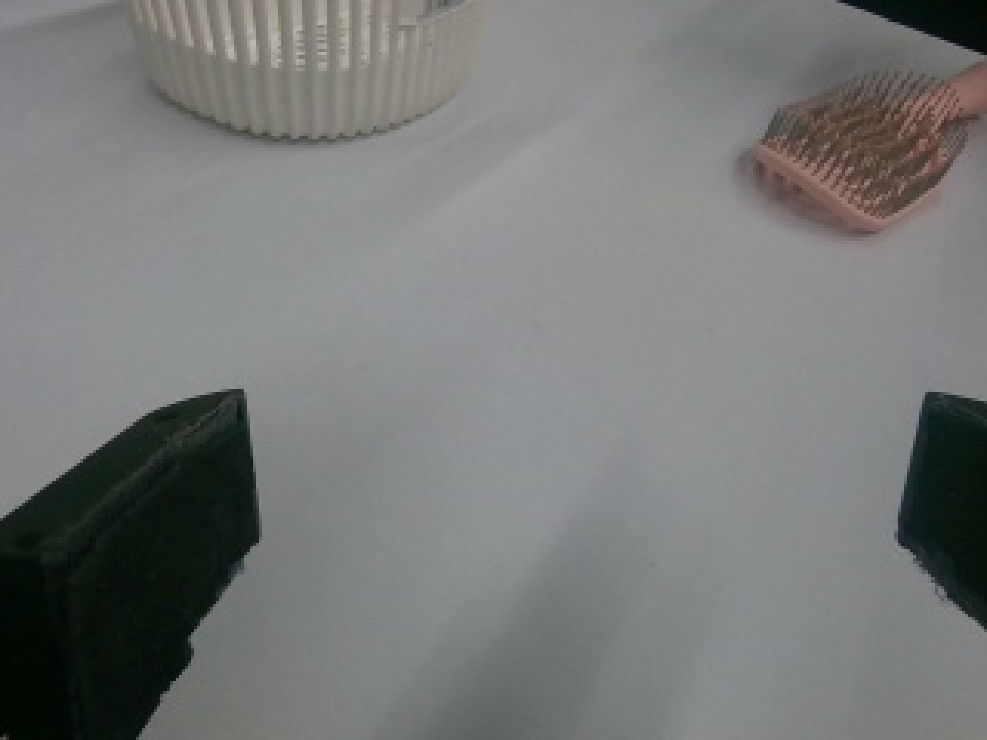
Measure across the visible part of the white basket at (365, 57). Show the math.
True size ≈ 12.7 cm
Edges: (146, 69), (467, 69)
Size in the image = 467 − 146 = 321 px
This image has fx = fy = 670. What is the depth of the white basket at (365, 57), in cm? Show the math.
Depth = focal length × true size / size in the image = 670 × 12.7 / 321 = 26.5 cm
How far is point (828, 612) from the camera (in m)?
0.177
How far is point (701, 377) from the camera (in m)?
0.224
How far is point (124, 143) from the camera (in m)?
0.249
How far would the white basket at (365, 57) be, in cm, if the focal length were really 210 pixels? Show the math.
Depth = focal length × true size / size in the image = 210 × 12.7 / 321 = 8.3 cm
